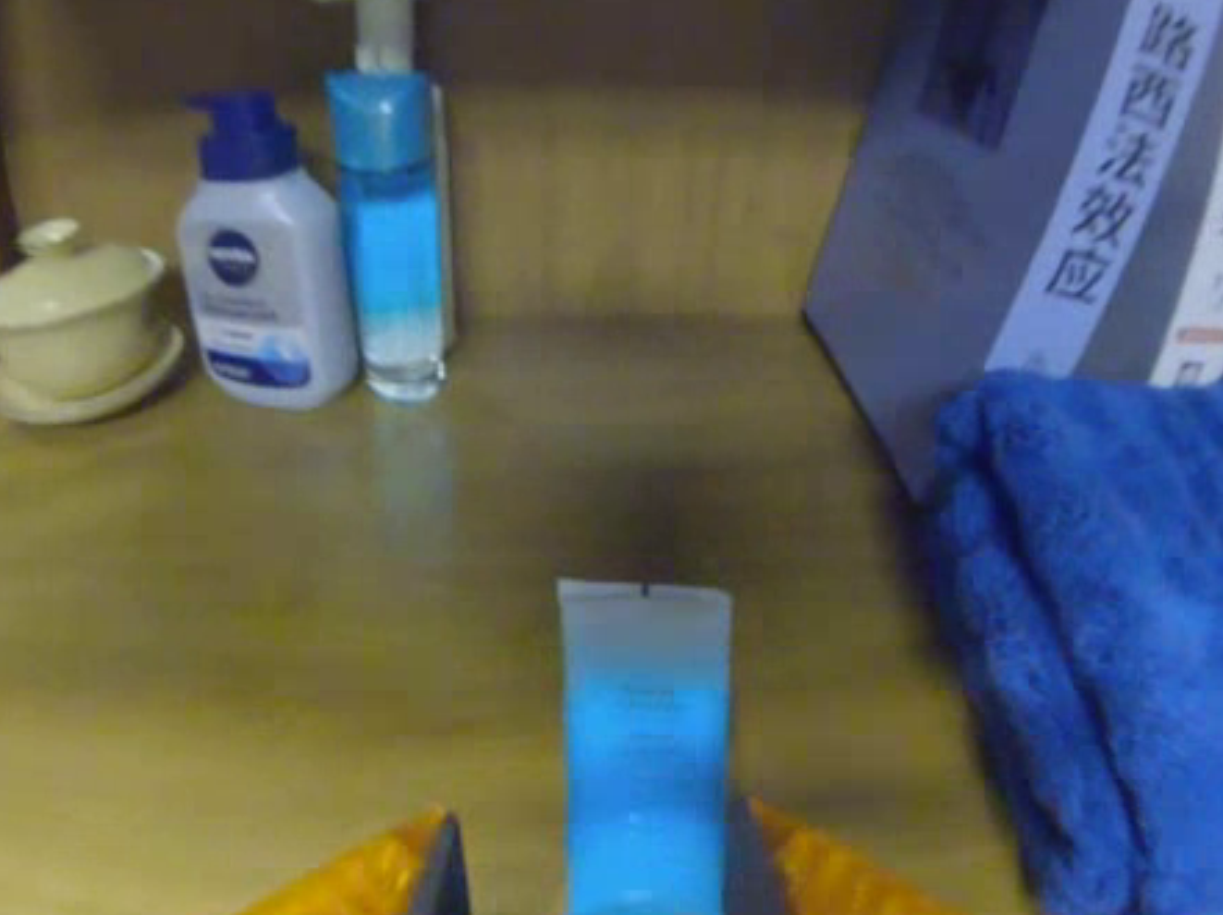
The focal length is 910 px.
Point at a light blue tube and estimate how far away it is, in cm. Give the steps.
Location: (644, 752)
Edge pixels: (566, 772), (730, 770)
Span in the image = √((730 - 566)² + (772 - 770)²) = 164 px
Real span ≈ 3.5 cm
Distance from the camera = focal length · real span / span in the image = 910 · 3.5 / 164 = 19.4 cm
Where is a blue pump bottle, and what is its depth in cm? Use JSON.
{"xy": [392, 198], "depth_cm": 30.0}
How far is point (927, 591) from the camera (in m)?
0.266
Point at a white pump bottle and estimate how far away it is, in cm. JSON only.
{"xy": [267, 278], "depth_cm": 30.3}
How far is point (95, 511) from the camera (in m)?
0.284
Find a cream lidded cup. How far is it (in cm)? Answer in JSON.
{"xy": [73, 314], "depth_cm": 29.0}
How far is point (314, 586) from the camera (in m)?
0.262
